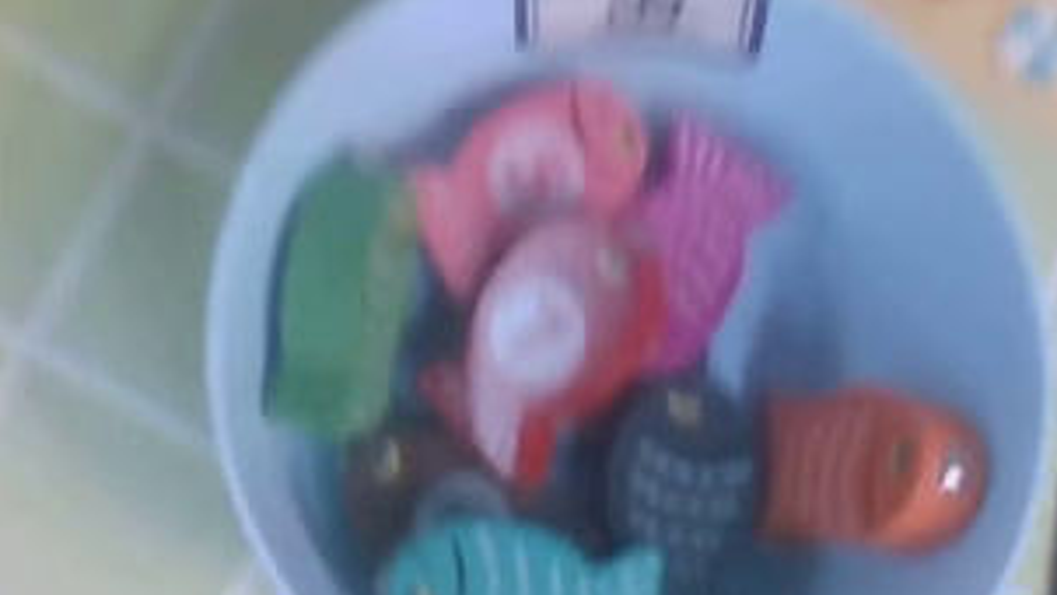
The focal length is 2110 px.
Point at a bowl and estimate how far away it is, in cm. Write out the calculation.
Pixel: (890, 278)
Edges: (254, 549), (996, 178)
Apparent span = √((996 - 254)² + (549 - 178)²) = 830 px
Physical span ≈ 11.9 cm
Distance from the camera = focal length × physical span / apparent span = 2110 × 11.9 / 830 = 30.3 cm
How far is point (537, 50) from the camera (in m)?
0.331
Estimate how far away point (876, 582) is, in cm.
31.2
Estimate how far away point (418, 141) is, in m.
0.333
